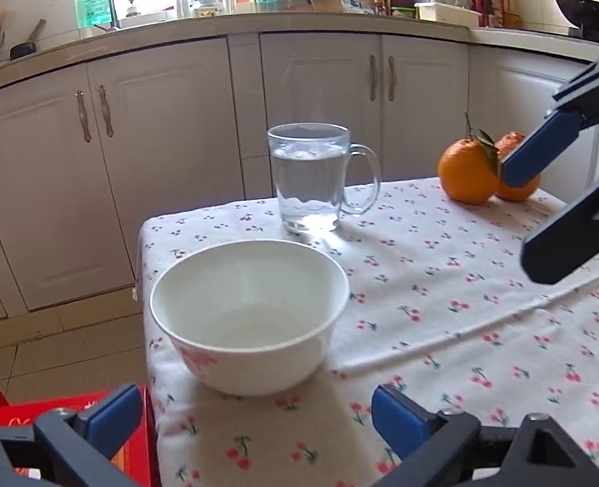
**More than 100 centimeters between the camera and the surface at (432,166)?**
yes

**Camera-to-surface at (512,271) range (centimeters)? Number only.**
33.2

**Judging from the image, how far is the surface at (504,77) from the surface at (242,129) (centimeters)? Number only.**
86.5

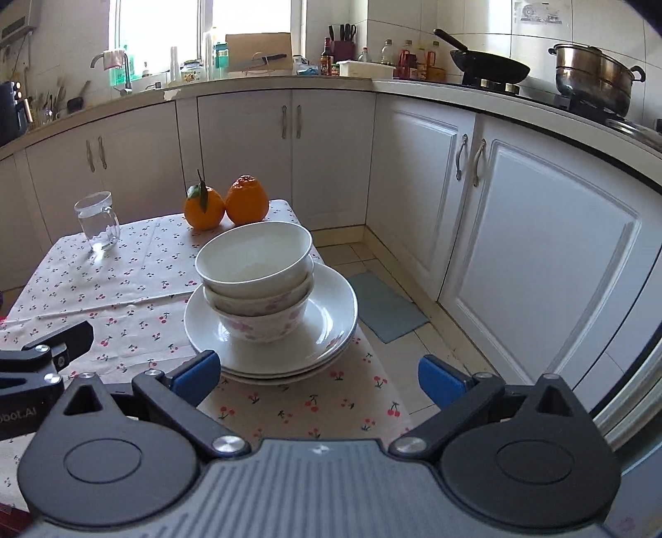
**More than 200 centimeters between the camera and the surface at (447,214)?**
no

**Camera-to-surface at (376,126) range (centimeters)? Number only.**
123.1

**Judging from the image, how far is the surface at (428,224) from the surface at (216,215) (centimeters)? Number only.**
77.4

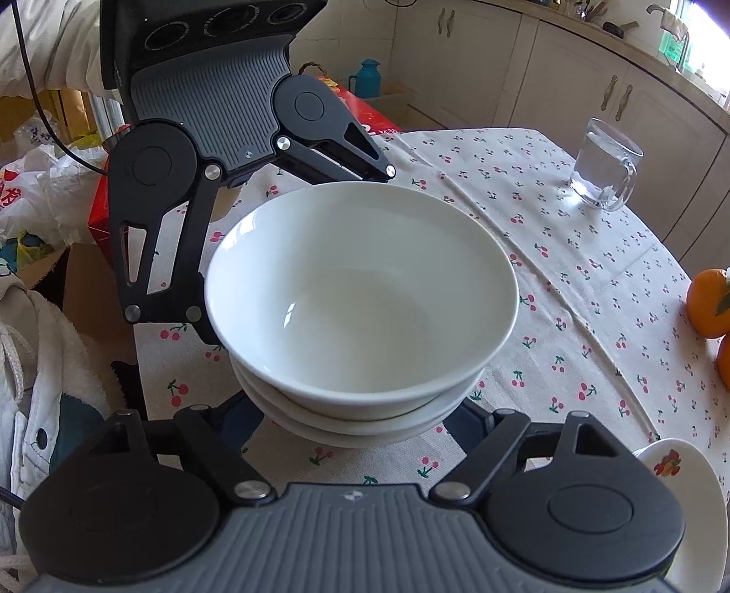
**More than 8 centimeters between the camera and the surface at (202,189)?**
yes

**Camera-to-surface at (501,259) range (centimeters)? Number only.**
11.5

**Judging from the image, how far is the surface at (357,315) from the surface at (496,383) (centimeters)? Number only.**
10.7

